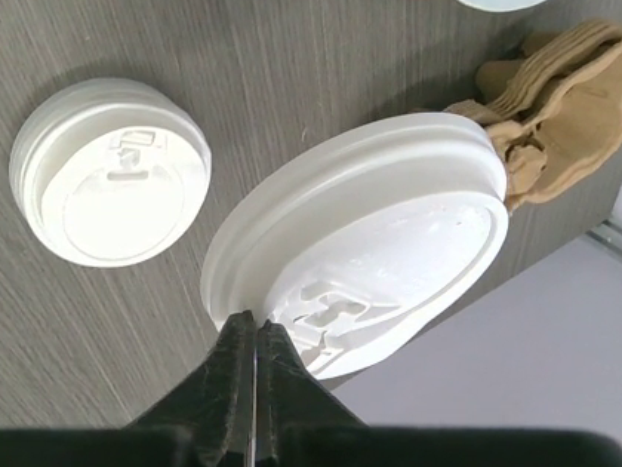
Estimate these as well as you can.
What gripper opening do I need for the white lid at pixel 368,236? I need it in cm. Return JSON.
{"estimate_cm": 6.8}
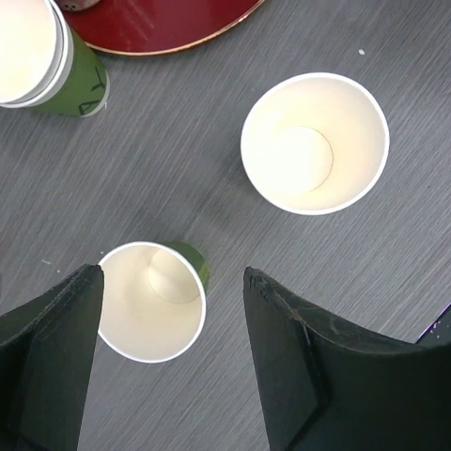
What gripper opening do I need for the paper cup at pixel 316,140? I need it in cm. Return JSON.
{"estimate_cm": 8.8}
